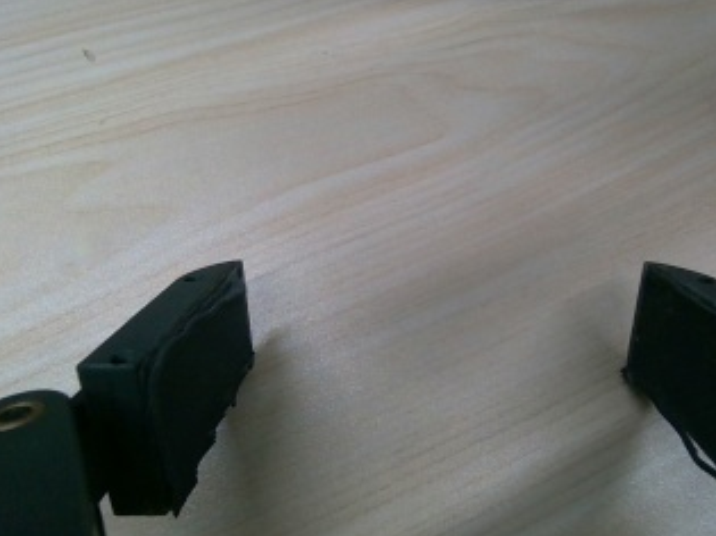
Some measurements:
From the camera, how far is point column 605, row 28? 153 mm from the camera.
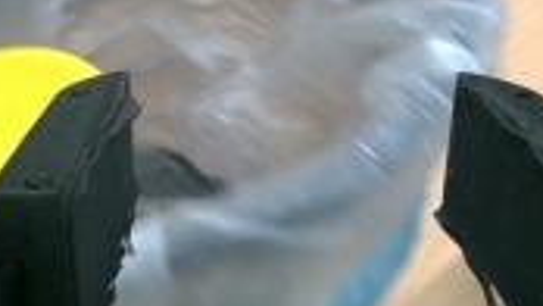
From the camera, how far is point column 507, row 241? 91 mm from the camera.
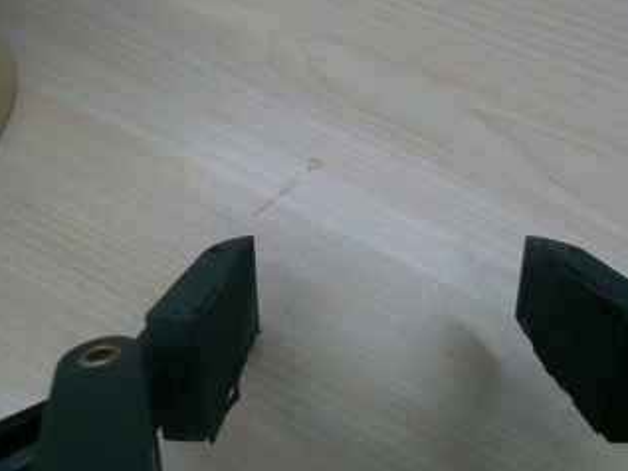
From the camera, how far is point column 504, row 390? 105 mm from the camera.
